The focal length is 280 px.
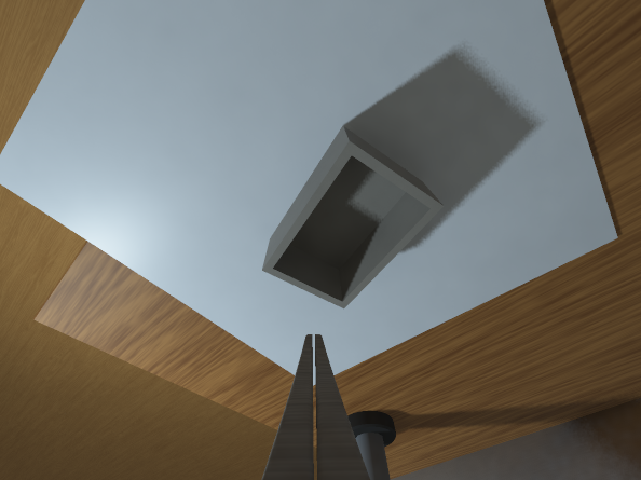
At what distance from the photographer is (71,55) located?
0.195 m

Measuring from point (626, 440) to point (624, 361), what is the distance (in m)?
0.143

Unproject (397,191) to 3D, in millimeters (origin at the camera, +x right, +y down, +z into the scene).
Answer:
(66, -42, 249)

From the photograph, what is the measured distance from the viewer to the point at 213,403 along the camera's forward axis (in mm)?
1808

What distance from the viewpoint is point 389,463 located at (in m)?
0.570

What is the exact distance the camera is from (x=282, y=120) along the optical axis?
0.220 meters

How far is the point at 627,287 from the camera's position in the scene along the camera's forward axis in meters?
0.322

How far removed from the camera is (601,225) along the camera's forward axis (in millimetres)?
275

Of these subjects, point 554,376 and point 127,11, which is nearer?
point 127,11

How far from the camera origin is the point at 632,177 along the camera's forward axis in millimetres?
253

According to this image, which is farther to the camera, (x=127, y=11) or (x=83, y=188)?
(x=83, y=188)

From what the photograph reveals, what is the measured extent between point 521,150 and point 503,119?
3.3cm

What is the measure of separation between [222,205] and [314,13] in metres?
0.159

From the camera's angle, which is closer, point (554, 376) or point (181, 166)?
point (181, 166)

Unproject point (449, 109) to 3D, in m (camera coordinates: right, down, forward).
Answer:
(0.096, -0.098, 0.218)

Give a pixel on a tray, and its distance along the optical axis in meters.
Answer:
(349,221), 0.264 meters

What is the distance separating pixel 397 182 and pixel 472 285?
0.185 meters

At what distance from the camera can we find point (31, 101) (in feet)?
0.685
